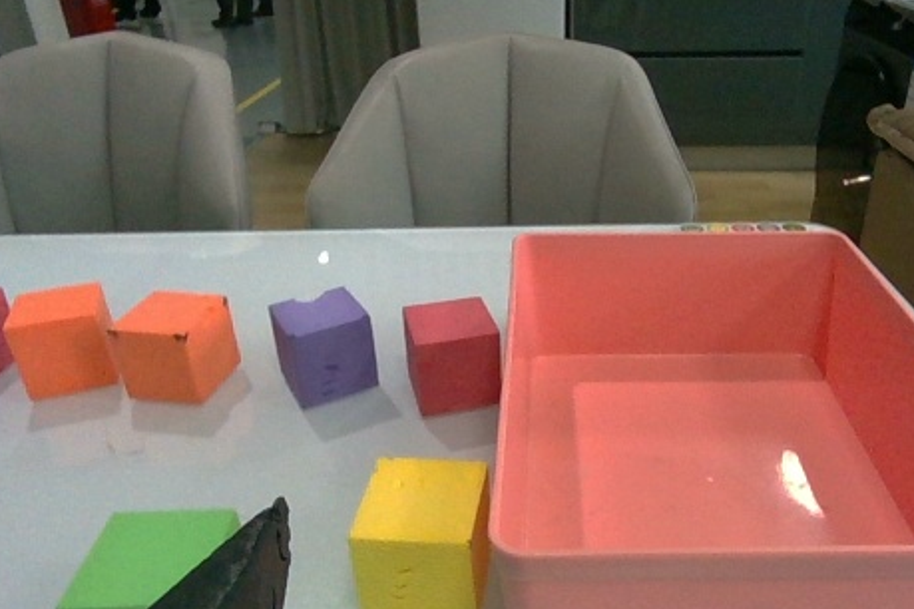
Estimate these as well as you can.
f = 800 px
(1) How wide should I open the fingers to get around the purple cube @ (323, 335)? Answer in inches.
Solution: Around 2.7 inches, I'd say.
(2) How far is the pink bin @ (743, 438) from where the picture was taken? Answer in inches.
Solution: It's 21.2 inches away.
(3) In this picture, how far from the camera is the green block @ (142, 554)? Answer in inches.
Solution: 14.4 inches from the camera.
(4) Estimate, in the real 3D scene, the distance from the purple cube @ (323, 335) to the pink bin @ (743, 438). Answer in inches.
Solution: Close to 11.8 inches.
